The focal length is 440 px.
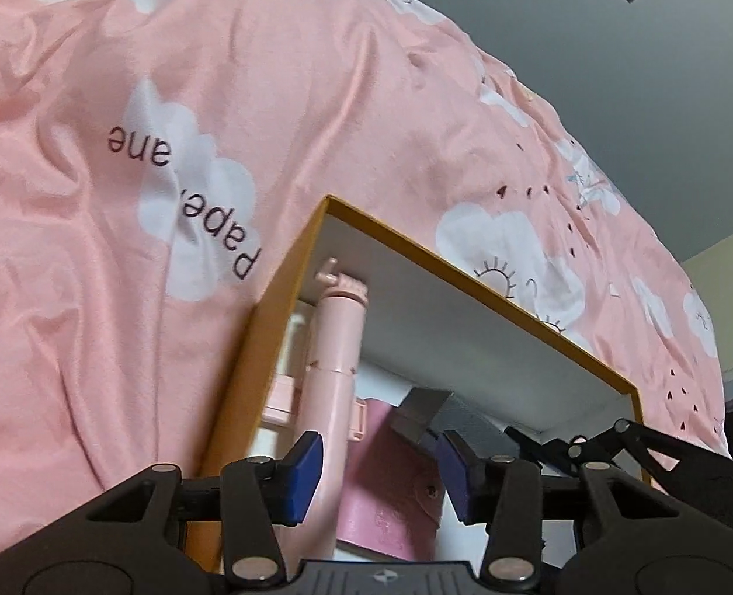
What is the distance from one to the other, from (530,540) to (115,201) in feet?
0.90

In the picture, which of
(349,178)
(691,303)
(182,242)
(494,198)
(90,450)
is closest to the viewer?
(90,450)

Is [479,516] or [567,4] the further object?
[567,4]

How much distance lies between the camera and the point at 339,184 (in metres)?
0.33

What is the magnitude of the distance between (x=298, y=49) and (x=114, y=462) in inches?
12.30

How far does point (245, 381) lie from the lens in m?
0.20

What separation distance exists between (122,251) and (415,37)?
526 millimetres

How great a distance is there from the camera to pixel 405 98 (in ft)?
1.16

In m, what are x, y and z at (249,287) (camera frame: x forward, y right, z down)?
(0.287, -0.079, -0.007)

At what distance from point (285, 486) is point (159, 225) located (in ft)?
0.64

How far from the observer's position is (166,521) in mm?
69

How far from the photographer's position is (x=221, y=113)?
26.8cm

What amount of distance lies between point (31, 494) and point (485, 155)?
17.03 inches

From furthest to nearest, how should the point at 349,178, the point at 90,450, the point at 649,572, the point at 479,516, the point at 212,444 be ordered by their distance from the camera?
the point at 349,178
the point at 212,444
the point at 90,450
the point at 479,516
the point at 649,572

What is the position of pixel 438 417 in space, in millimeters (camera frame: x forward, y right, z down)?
(214, 37, 61)

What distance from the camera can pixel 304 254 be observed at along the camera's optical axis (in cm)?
19.9

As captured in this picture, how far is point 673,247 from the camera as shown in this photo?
6.918 ft

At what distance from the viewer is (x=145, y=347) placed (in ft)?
0.68

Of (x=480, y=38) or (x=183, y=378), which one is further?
(x=480, y=38)

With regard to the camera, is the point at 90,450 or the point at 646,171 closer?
the point at 90,450

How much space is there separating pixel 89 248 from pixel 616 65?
2052 millimetres

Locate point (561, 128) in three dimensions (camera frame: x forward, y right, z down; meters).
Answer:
(0.816, 0.410, -0.370)

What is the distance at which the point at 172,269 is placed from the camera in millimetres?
238
